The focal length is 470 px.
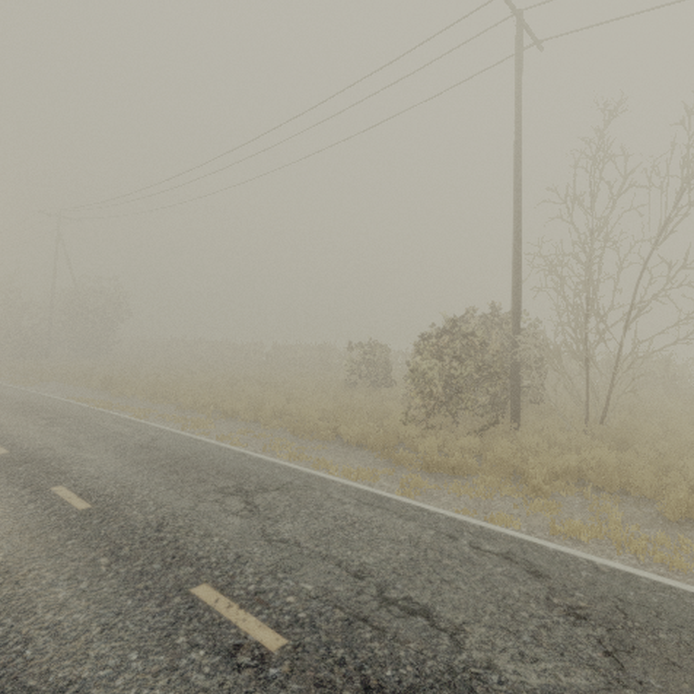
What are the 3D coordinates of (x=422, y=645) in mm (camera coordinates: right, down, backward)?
(712, 2706, -4425)

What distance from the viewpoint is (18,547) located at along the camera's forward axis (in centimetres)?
688

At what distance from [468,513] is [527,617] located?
287cm

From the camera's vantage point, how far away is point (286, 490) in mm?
8624

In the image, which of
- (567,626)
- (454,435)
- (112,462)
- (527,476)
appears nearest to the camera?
(567,626)

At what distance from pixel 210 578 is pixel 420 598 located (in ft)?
7.96

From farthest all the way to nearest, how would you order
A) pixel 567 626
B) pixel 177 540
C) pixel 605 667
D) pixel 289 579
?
pixel 177 540
pixel 289 579
pixel 567 626
pixel 605 667

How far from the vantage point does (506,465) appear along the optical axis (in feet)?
30.9

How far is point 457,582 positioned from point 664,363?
16.6m

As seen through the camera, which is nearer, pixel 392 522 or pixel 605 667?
pixel 605 667

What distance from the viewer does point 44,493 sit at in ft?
29.1

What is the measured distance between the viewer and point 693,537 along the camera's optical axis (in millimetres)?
6580

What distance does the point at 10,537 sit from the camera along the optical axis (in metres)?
7.21

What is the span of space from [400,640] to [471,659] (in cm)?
67

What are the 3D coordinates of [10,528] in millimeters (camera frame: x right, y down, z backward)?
(-4771, 2580, -7502)

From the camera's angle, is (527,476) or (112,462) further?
(112,462)

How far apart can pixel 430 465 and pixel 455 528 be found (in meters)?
3.00

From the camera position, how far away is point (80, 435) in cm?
1324

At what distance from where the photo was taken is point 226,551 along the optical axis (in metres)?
6.40

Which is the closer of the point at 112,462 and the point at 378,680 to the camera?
the point at 378,680
